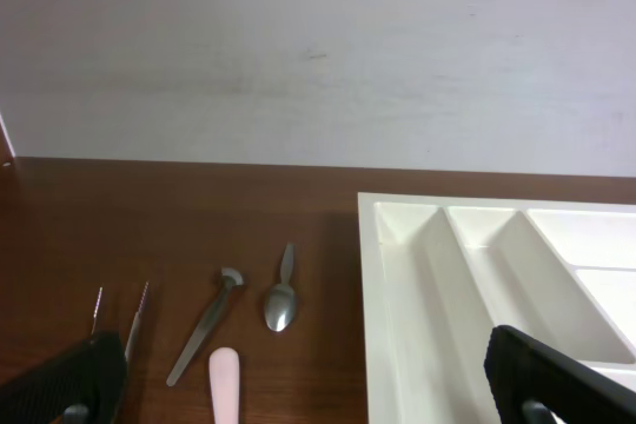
**Moving forward 0.43 metres along where it's aimed, does the hand stay short of the tray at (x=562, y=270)?**
no

**The tray sideways from the fingers: how far in m? Use a full sentence.**
The side offset from the fingertips to the tray works out to 0.217 metres right.

